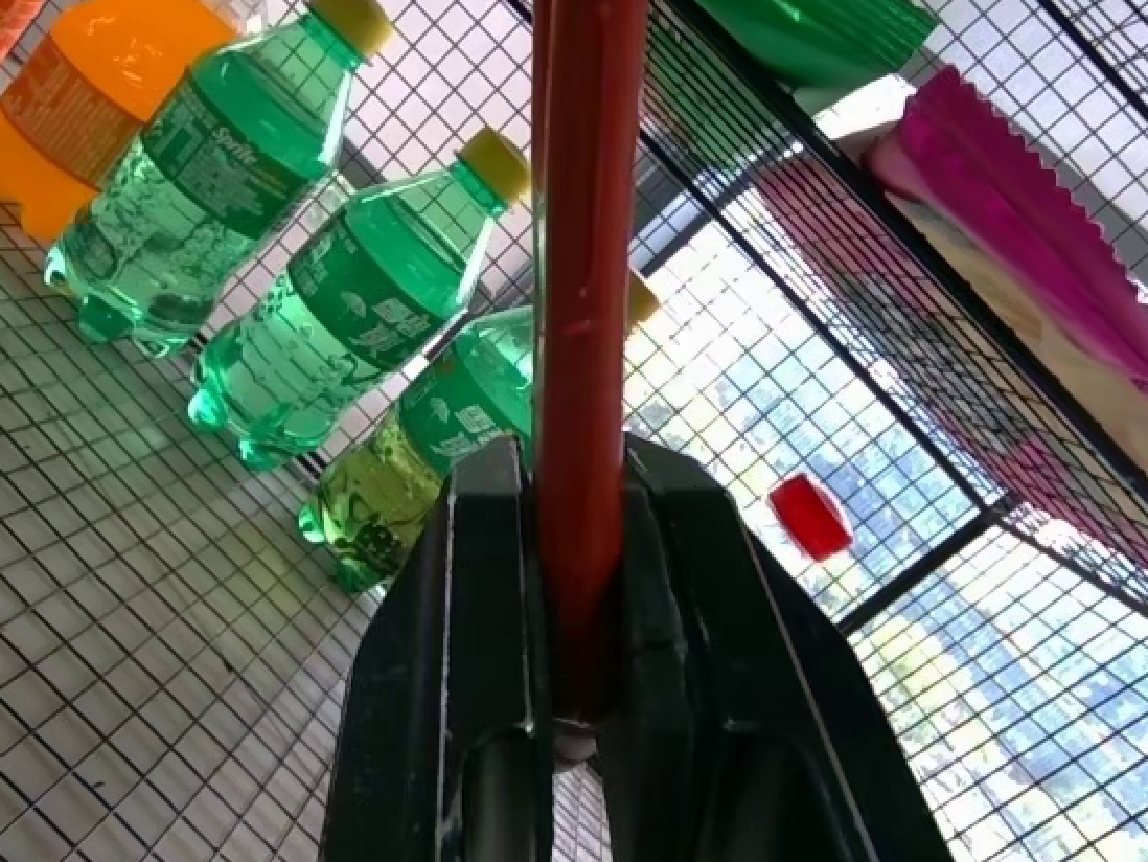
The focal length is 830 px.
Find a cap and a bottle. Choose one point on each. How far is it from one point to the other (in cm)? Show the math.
Cap: pixel (339, 1), depth ~ 29.3 cm
Bottle: pixel (241, 141), depth ~ 28.7 cm
Difference across the image ~ 6.1 cm
Depth difference = 29.3 - 28.7 = 0.6 cm
Distance = sqrt(difference across the image**2 + depth difference**2) = sqrt(6.1**2 + 0.6**2) = 6.1 cm
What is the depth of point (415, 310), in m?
0.308
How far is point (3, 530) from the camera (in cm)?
21.7
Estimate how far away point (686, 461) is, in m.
0.083
